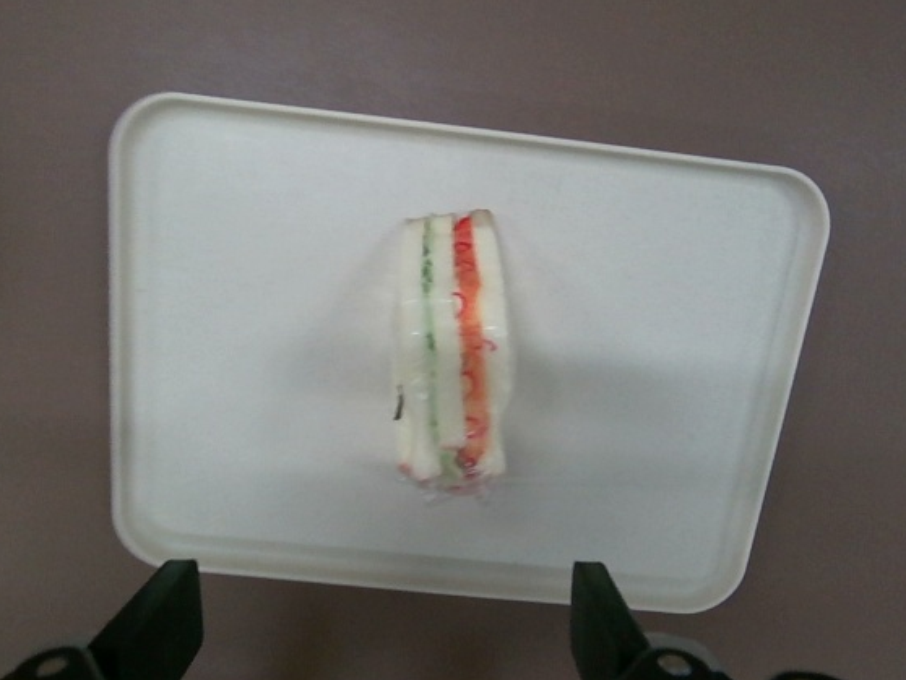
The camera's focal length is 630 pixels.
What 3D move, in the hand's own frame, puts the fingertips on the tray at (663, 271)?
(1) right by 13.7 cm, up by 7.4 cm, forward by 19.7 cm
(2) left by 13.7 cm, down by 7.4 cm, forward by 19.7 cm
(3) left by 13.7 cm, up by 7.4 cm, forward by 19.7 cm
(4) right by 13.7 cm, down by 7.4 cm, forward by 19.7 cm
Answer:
(1)
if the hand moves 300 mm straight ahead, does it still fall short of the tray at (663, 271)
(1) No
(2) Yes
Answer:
(1)
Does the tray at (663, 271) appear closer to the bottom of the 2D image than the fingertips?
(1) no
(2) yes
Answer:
(1)
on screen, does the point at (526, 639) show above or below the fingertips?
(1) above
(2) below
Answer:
(2)
